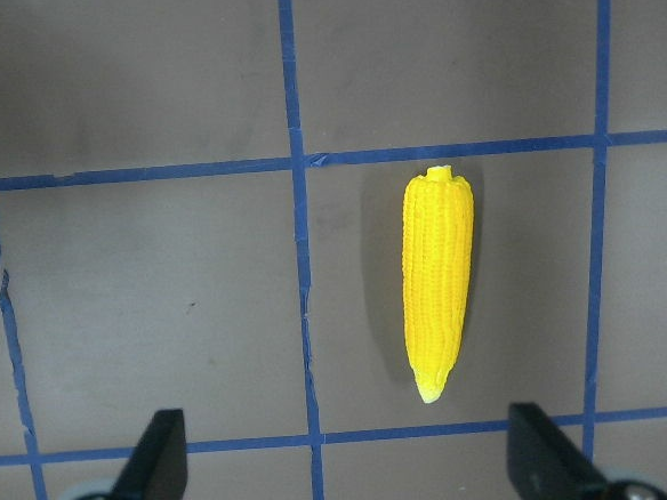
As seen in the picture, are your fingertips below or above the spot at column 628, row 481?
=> Above
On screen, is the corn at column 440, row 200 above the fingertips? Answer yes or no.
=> Yes
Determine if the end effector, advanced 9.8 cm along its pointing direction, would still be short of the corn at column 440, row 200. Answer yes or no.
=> Yes
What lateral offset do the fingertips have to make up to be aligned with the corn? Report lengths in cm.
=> Right by 8 cm
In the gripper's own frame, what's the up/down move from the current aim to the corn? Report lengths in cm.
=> Up by 5 cm
